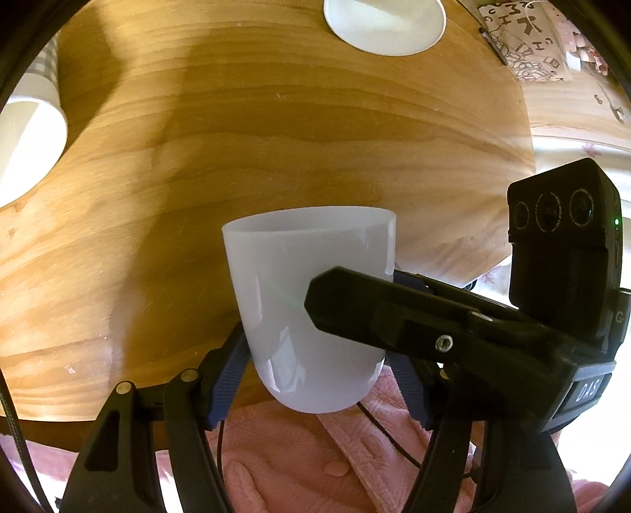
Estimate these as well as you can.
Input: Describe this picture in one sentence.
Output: A black gripper holds a glossy white cup by a wooden tabletop, with two other white items on the table and pink fabric below.
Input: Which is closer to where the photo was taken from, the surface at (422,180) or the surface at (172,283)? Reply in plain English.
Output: Going with the surface at (172,283).
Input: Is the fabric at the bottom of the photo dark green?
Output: No, the fabric is pink.
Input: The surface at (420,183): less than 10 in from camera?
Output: Yes.
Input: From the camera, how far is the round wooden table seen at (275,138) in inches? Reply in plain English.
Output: That's 4.4 in.
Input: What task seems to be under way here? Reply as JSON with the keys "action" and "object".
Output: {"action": "gripping or moving", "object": "white cup"}
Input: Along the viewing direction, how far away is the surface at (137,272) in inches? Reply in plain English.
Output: About 3.7 in.
